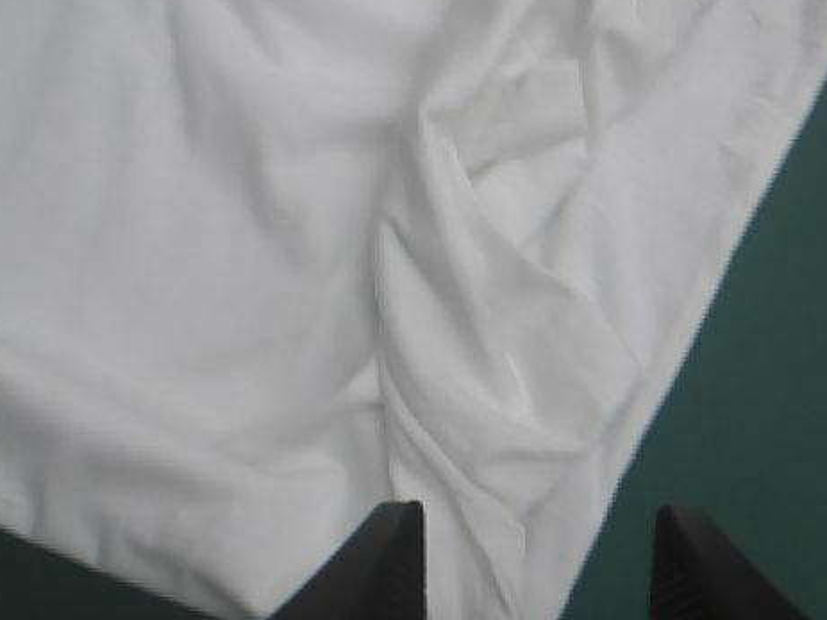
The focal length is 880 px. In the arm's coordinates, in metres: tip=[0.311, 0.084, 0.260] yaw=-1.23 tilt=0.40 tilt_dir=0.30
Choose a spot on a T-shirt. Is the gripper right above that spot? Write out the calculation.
T-shirt: pixel (229, 217)
Going straight down, the gripper lands at: (519, 452)
Offset right in the image: about -0.099 m
Offset up in the image: about 0.077 m
Image right, in the arm's axes = (cos(yaw), sin(yaw)) = (cos(-1.23), sin(-1.23)) = (0.334, -0.942)
Image up, in the arm's axes = (-sin(yaw), cos(yaw)) = (0.942, 0.334)
Move = offset right * image right + offset up * image up = -0.099 * (0.334, -0.942) + 0.077 * (0.942, 0.334) = (0.039, 0.119) m
Target = tip + move = (0.311, 0.084) + (0.039, 0.119) = (0.350, 0.203) m
Distance to move = sqrt(0.039^2 + 0.119^2) = 0.125 m
Lined up (within 0.02 m)? 0.125 >= 0.02, so no
